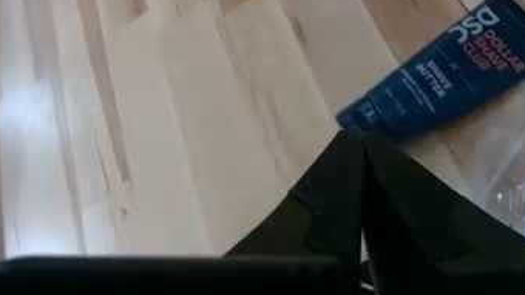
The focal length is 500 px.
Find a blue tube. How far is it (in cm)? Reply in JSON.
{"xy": [494, 48], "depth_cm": 22.8}
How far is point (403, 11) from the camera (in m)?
0.264
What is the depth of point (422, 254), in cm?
6.2
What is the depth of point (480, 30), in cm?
23.3
